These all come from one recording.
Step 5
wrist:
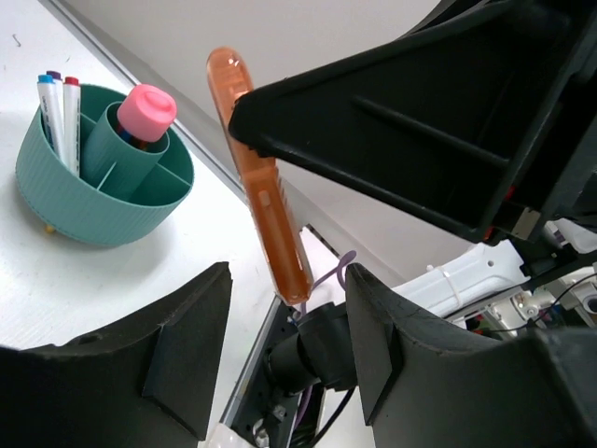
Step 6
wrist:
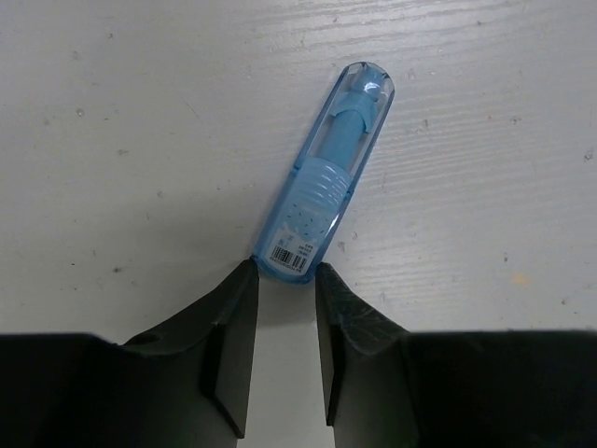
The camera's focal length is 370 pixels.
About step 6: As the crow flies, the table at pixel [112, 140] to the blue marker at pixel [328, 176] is 8.4 cm.
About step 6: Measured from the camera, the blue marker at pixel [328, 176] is 13.4 cm away.
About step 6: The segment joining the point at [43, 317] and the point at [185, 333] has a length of 11.8 cm.
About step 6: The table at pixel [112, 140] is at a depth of 13.8 cm.
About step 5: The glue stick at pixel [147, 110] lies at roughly 31.1 cm from the camera.
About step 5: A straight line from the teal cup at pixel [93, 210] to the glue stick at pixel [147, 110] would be 9.8 cm long.
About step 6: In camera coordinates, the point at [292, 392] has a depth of 16.9 cm.
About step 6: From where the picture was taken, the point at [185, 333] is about 7.8 cm away.
